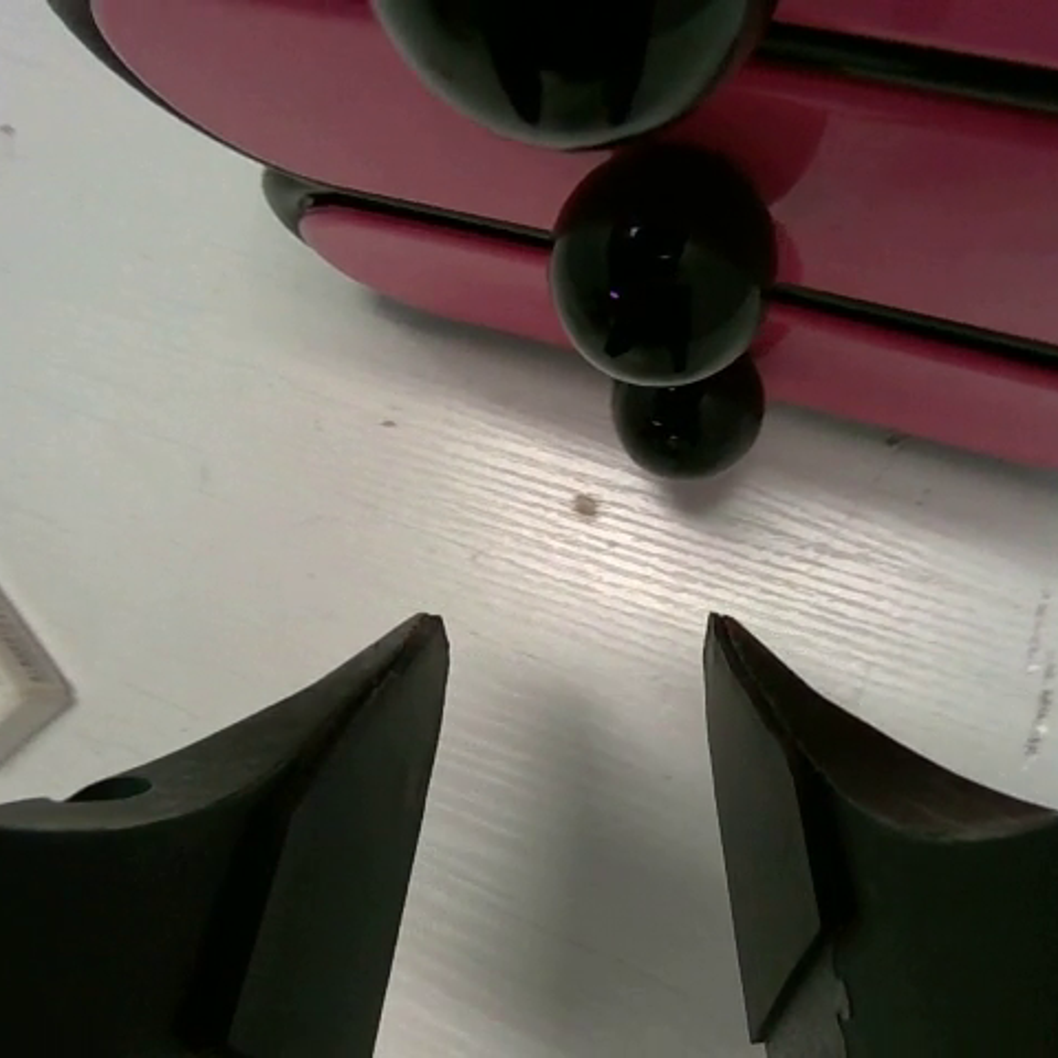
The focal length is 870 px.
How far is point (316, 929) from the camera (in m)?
0.086
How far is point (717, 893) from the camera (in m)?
0.194
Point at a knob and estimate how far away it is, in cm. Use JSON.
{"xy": [662, 252], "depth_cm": 10.5}
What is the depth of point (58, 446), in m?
0.235
